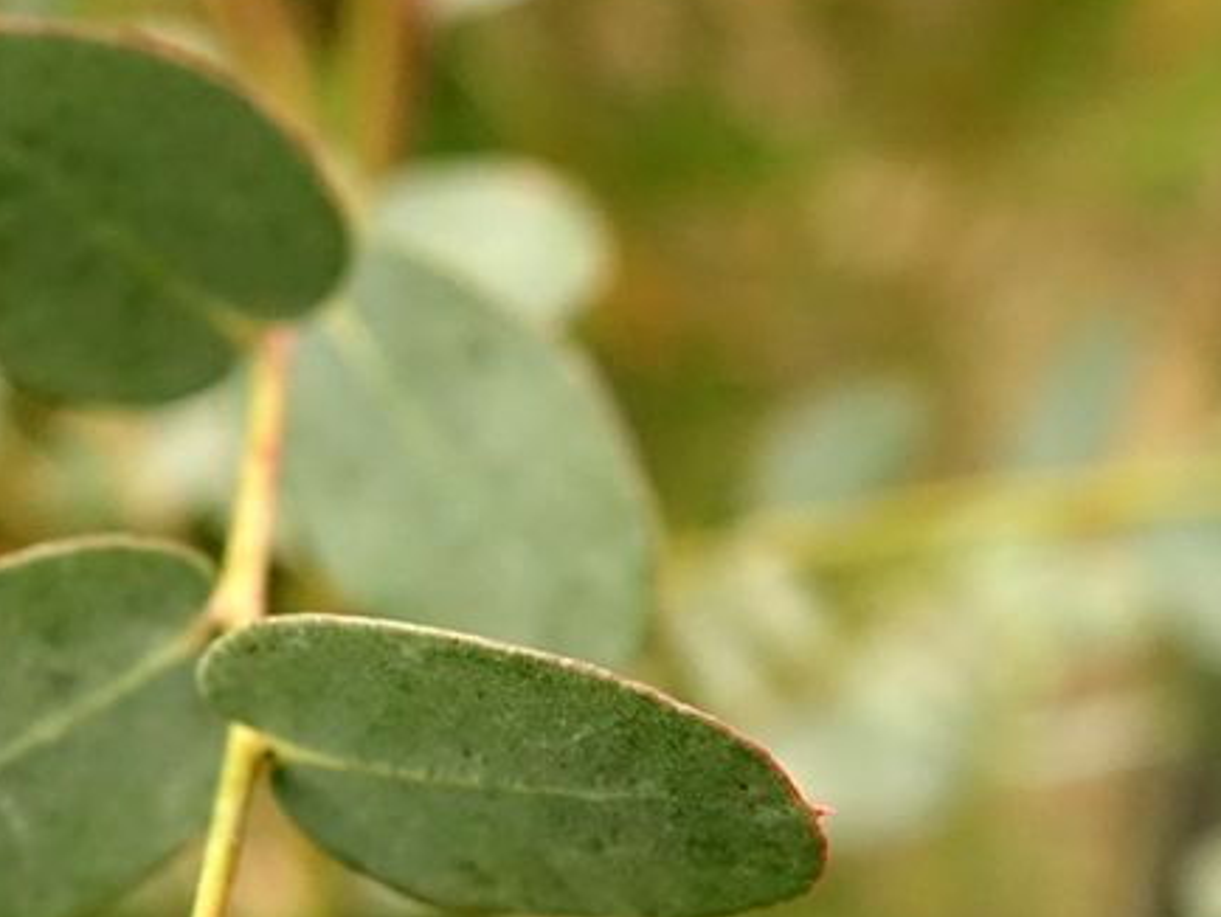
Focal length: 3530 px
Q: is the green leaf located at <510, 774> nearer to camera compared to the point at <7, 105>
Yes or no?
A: Yes.
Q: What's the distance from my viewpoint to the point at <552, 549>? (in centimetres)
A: Close to 24.5 centimetres.
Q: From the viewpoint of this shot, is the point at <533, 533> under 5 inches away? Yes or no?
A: No.
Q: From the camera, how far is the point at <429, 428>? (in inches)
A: The depth is 10.0 inches.
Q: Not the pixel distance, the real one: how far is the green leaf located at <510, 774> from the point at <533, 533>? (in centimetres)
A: Somewhere around 5.8 centimetres.
